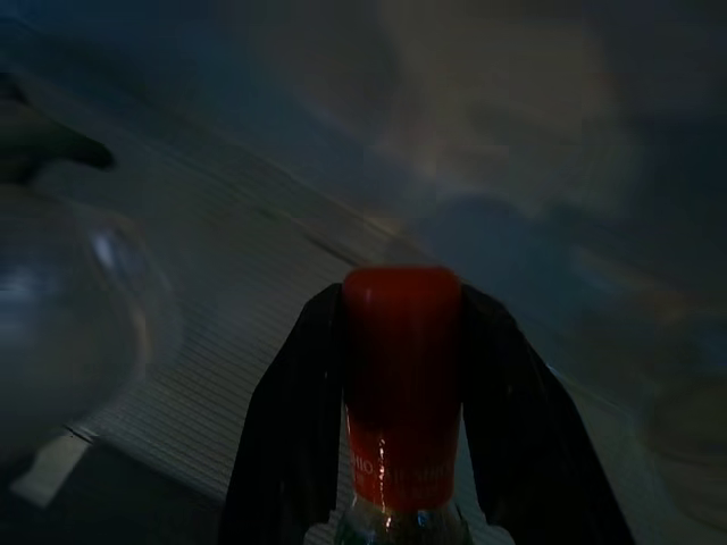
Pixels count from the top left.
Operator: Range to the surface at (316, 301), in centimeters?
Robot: 9.2cm
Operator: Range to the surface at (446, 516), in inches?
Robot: 3.7in
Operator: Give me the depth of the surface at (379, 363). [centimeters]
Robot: 8.8cm
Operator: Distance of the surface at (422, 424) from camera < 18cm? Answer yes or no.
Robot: Yes
